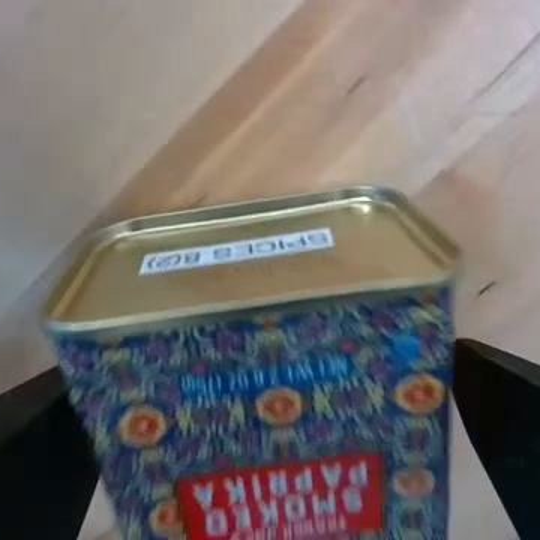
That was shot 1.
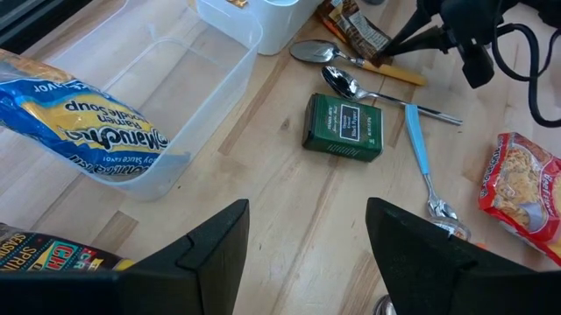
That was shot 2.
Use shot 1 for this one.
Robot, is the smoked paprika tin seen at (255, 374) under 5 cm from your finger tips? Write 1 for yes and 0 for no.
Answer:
1
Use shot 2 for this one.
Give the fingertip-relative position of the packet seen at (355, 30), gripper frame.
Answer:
right by 8.7 cm, up by 9.0 cm and forward by 32.5 cm
